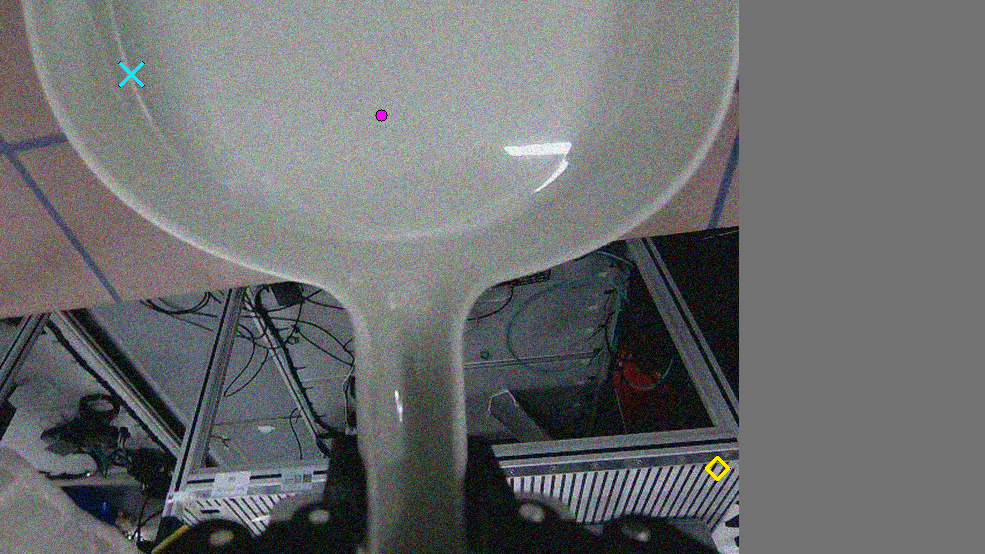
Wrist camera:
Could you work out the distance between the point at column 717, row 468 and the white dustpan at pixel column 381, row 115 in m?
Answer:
1.112
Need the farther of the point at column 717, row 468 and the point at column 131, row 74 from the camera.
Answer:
point at column 717, row 468
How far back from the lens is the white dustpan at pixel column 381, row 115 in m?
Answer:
0.216
